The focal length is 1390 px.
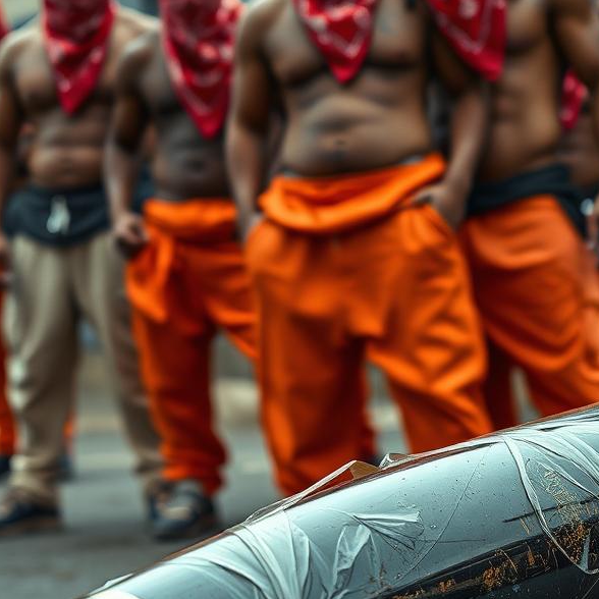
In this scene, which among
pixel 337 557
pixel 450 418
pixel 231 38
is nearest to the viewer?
pixel 337 557

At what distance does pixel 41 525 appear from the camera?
5.27 metres

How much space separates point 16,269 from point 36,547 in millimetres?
1093

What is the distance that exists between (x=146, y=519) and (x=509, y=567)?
3.89 metres

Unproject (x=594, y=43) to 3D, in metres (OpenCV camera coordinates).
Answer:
(0.80, -0.70, 3.76)

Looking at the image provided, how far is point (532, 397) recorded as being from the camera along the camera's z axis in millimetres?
3780

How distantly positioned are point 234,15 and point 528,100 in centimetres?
133

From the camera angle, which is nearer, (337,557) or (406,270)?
(337,557)

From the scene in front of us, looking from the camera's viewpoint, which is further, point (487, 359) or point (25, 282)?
point (25, 282)

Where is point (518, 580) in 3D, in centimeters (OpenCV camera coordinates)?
(27, 35, 169)

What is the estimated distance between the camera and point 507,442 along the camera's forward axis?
1.86 metres

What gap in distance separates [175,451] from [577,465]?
3182 mm

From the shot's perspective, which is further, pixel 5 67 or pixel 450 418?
pixel 5 67

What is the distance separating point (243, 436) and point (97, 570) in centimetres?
618

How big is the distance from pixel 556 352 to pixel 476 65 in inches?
30.9

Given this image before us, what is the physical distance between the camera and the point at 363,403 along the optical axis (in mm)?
4008

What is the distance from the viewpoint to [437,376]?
344 centimetres

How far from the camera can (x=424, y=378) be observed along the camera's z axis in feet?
11.3

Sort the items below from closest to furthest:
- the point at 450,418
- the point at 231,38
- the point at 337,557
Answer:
the point at 337,557 → the point at 450,418 → the point at 231,38

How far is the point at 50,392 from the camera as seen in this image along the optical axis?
17.5ft

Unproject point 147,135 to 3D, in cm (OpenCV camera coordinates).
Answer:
(-54, -58, 496)

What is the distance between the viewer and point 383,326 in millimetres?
3523

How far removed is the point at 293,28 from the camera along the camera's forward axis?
3760 millimetres
